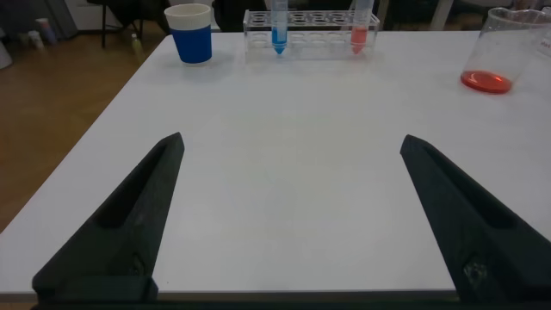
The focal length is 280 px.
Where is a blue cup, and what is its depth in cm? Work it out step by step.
Location: (188, 16)
Edge pixels: (172, 34), (210, 33)
Span in the image = √((210 − 172)² + (34 − 33)²) = 38 px
Actual span ≈ 6.3 cm
Distance = focal length × actual span / span in the image = 280 × 6.3 / 38 = 46.4 cm
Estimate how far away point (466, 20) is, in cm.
291.0
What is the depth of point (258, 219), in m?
0.27
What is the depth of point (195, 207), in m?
0.28
